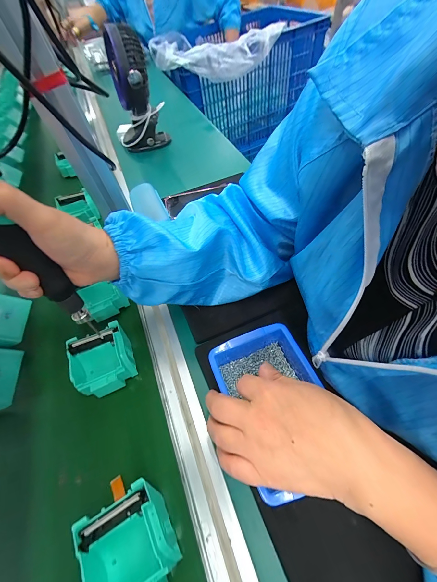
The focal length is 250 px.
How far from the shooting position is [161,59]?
101.4cm

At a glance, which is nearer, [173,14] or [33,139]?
[33,139]

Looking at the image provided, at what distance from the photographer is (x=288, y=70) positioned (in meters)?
1.09

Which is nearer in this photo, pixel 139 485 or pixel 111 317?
pixel 139 485

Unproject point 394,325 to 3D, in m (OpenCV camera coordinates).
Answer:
(0.144, 0.028, 0.201)

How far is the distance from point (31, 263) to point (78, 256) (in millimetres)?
43

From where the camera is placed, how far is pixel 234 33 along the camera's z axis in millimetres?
1242

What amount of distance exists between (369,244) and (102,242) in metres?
0.24

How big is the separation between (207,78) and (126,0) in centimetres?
76.4

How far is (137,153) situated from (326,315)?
2.226 feet

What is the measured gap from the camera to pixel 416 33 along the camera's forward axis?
0.15 meters

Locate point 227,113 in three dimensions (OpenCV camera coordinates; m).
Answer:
(0.039, -0.806, 1.126)

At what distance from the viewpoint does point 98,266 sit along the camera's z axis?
253 millimetres

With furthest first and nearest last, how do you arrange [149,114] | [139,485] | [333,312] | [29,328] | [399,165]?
[149,114]
[29,328]
[139,485]
[333,312]
[399,165]

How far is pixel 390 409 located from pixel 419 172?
0.629 feet

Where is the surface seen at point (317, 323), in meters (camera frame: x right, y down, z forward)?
(0.099, 0.032, 0.249)

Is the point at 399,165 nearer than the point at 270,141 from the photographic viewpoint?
Yes

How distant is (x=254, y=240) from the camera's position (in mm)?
340

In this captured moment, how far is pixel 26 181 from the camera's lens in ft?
2.62

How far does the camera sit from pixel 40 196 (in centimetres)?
85.7

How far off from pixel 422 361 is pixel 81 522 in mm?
327

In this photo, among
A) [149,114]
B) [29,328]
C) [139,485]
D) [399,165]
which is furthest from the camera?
[149,114]

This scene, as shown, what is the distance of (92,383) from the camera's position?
313 millimetres
